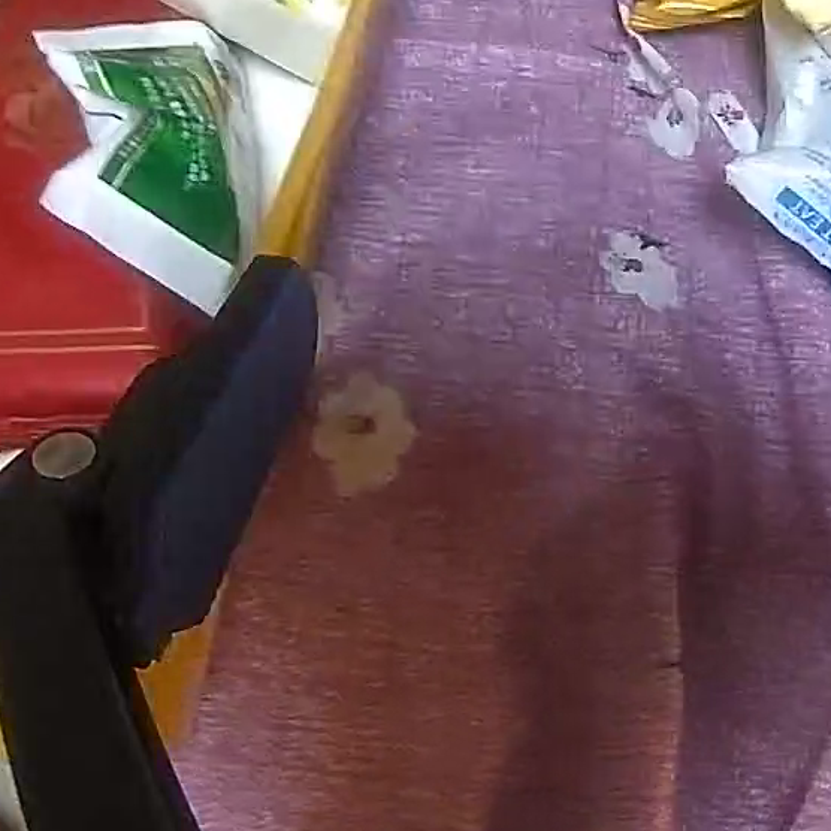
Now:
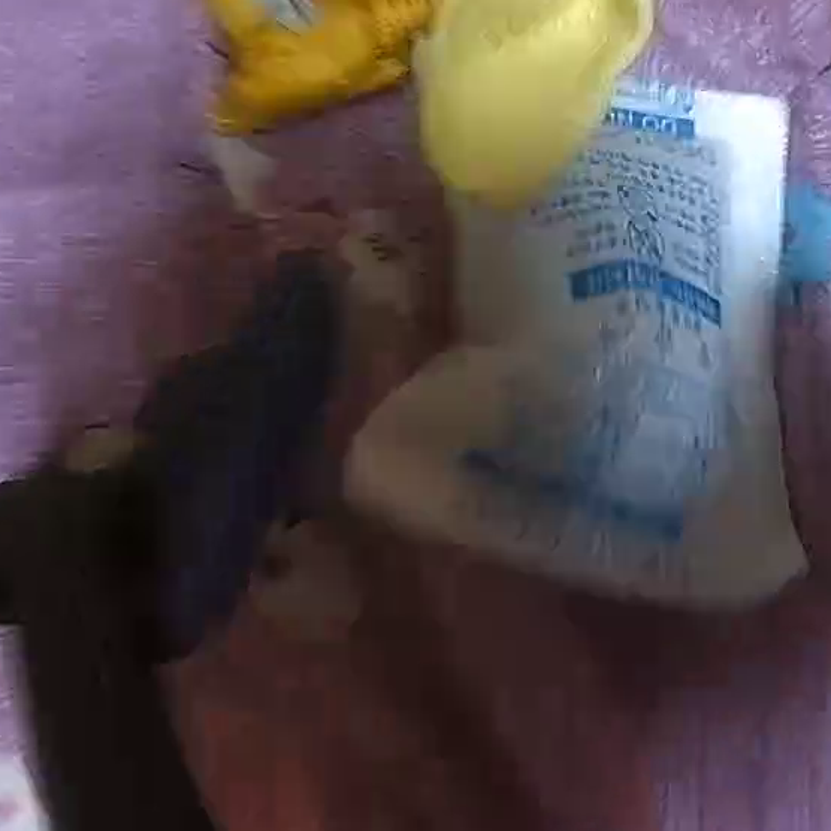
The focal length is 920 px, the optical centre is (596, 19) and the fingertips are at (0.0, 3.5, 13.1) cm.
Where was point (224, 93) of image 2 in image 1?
[633, 9]
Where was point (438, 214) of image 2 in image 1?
[760, 93]
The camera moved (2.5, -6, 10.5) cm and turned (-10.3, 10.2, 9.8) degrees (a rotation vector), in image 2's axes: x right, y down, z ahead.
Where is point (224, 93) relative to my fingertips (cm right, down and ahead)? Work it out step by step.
Same point in image 1: (633, 9)
Lens distortion: noticeable, but triangulation still works here
Without the rotation = (633, 9) rotated by (10.3, -10.2, -9.8) degrees = (451, -151)
Disparity in y = -151 - 93 = -244 px
Pixels from centre = -151 - 19 = -170 px
Depth = (focal length · move down - pixels from centre · move ahead) / disparity = (920 · (-6) - (-170) · 10.5) / (-244) = (-5520 - (-1785)) / (-244) = -3735 / (-244) = 15.3 cm
Right of the camera ≈ -6.6 cm
Down from the camera ≈ 1.3 cm
From the fingertips = (right, down, depth) - fingertips = (-6.6, 1.3, 15.3) - (0.0, 3.5, 13.1) = (-6.6, -2.2, 2.2) cm
Would closing now pinch that exact spot? no
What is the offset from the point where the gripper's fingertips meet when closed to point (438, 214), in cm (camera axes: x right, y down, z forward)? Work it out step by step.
Same point in image 1: (760, 93)
Lens distortion: small
Without the rotation = (760, 93) rotated by (10.3, -10.2, -9.8) degrees = (591, -87)
Disparity in y = -87 - 214 = -301 px
Pixels from centre = -87 - 19 = -106 px
Depth = (focal length · move down - pixels from centre · move ahead) / disparity = (920 · (-6) - (-106) · 10.5) / (-301) = (-5520 - (-1113)) / (-301) = -4407 / (-301) = 14.6 cm
Right of the camera = (x - centre x) · depth / focal length = (438 - 596) · 14.6 / 920 = -2.5 cm
Down from the camera = (y - centre y) · depth / focal length = (214 - 19) · 14.6 / 920 = 3.1 cm
From the fingertips = (right, down, depth) - fingertips = (-2.5, 3.1, 14.6) - (0.0, 3.5, 13.1) = (-2.5, -0.4, 1.5) cm
Would closing now pinch that exact spot? no
